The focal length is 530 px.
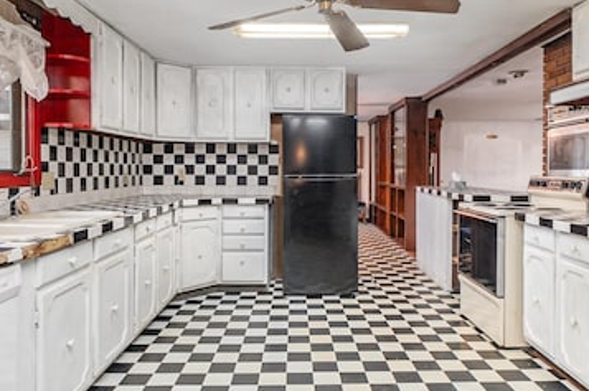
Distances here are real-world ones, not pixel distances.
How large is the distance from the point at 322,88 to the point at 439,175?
5602mm

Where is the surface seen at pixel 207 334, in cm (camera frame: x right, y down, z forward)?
(-61, 96, 386)

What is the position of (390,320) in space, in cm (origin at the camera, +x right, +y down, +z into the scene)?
(74, 94, 412)

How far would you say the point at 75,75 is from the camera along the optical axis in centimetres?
355

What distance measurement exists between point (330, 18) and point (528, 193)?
2533mm

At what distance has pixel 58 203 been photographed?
376 cm

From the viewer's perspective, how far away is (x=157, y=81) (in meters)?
5.02

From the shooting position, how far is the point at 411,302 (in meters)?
4.63

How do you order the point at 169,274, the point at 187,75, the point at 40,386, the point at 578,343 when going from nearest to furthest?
1. the point at 40,386
2. the point at 578,343
3. the point at 169,274
4. the point at 187,75

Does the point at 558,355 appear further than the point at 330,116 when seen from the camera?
No

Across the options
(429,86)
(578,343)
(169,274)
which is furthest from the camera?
(429,86)

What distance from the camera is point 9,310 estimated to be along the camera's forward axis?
77.4 inches

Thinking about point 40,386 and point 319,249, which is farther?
point 319,249

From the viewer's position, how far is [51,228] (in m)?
2.61

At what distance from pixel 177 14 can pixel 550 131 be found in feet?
9.59

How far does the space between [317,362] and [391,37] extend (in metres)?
2.38

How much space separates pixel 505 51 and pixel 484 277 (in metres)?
1.96

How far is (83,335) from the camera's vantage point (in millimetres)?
2676

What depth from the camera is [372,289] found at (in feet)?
16.9

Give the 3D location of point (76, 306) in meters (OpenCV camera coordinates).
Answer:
(-1.01, 0.51, 2.58)

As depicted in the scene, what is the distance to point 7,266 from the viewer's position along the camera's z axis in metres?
1.94

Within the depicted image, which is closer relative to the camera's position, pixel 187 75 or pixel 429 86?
pixel 187 75

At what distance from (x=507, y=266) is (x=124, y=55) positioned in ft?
10.5
